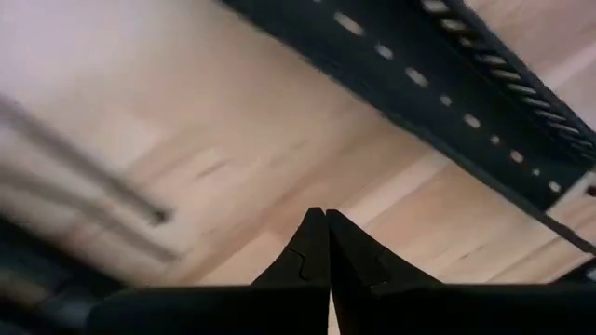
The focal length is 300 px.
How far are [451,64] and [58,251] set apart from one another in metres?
0.254

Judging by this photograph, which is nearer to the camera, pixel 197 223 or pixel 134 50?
pixel 134 50

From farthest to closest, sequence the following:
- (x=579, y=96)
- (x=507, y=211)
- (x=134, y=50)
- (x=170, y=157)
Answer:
(x=507, y=211)
(x=579, y=96)
(x=170, y=157)
(x=134, y=50)

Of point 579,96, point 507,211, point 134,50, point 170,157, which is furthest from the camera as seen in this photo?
point 507,211

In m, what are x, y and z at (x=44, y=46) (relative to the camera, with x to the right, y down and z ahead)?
(-0.115, -0.056, 0.134)

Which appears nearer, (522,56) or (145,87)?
(145,87)

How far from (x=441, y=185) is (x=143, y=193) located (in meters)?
0.189

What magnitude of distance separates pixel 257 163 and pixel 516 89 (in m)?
0.158

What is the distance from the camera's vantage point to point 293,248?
7.2 cm

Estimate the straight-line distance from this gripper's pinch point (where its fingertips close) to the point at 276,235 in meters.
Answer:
0.100

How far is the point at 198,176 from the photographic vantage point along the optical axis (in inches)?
6.85

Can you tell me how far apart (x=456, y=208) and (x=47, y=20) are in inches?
10.08

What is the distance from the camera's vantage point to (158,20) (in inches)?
5.35

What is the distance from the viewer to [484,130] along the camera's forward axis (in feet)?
0.620

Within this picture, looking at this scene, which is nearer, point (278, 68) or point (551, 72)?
point (278, 68)

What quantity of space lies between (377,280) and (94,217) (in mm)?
179

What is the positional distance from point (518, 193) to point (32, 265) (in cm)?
32.1

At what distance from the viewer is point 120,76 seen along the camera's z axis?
0.144m

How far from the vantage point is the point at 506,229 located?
234mm

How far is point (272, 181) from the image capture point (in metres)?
0.183

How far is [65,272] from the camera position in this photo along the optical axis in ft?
0.589

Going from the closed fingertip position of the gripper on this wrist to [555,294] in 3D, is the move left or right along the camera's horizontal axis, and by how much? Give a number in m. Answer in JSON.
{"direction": "right", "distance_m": 0.020}

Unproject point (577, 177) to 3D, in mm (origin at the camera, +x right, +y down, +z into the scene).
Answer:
(204, 5, 220)

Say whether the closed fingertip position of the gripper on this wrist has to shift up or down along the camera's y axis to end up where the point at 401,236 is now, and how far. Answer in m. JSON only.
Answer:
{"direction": "down", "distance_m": 0.029}

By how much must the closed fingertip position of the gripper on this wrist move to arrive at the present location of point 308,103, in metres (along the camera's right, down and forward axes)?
(-0.006, -0.055, 0.055)

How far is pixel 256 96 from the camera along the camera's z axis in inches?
6.23

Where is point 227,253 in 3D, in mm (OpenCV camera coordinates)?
(-49, 56, 202)
